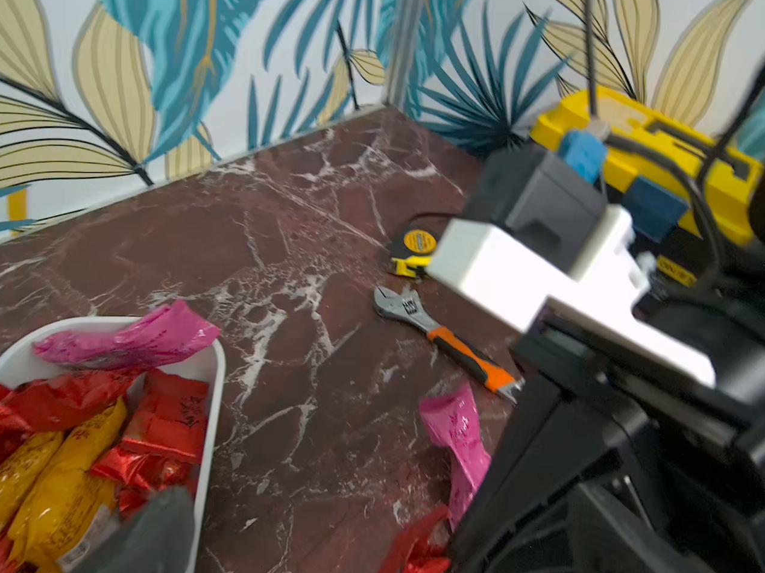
Would the hand remain short of the crinkled pink foil sachet located at (450,414) following a 30 cm forward move along its axis? Return a boolean. -> false
How far is the crinkled pink foil sachet located at (450,414) displaced sideways from the gripper fingers? -> right: 6.3 cm
